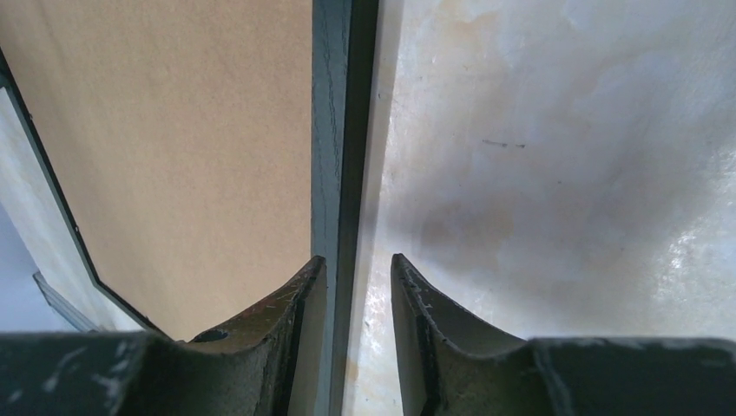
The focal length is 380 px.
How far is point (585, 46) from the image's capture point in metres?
0.093

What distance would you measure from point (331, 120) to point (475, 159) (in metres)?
0.053

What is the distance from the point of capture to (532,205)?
0.119 meters

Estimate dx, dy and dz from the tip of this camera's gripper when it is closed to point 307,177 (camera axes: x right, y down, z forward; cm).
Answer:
(-2.2, -3.5, 1.3)

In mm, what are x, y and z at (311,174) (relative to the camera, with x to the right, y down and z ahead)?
(-24, -15, 156)

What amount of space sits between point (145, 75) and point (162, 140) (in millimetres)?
35

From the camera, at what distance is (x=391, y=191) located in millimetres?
148

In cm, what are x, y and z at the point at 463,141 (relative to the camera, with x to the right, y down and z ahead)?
(3.1, -2.3, 12.3)

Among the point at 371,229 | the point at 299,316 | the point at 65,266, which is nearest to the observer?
the point at 299,316

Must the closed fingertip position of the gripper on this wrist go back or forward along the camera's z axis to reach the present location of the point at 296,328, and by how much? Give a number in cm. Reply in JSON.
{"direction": "back", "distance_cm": 6.6}

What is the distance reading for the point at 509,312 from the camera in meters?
0.141

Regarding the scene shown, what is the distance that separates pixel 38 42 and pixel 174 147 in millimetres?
138

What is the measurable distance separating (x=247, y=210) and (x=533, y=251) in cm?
13.9

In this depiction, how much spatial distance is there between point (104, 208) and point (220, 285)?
14.4cm

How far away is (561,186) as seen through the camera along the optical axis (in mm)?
111

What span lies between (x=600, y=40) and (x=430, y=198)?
7.0 cm

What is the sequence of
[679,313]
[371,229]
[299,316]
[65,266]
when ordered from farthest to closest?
[65,266] → [371,229] → [679,313] → [299,316]

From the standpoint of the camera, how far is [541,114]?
106 millimetres

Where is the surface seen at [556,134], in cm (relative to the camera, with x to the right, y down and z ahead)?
(5.4, -2.2, 10.6)

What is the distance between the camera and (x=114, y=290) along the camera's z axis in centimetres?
40.1

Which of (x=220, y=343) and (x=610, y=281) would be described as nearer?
(x=220, y=343)

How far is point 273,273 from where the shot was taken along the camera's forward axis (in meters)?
0.210

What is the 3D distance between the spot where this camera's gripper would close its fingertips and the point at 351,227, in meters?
0.020

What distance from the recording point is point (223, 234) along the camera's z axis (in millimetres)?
221

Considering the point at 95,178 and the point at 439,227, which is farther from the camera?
the point at 95,178

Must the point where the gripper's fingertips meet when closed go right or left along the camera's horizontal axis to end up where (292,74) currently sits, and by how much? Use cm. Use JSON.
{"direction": "left", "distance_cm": 2.5}
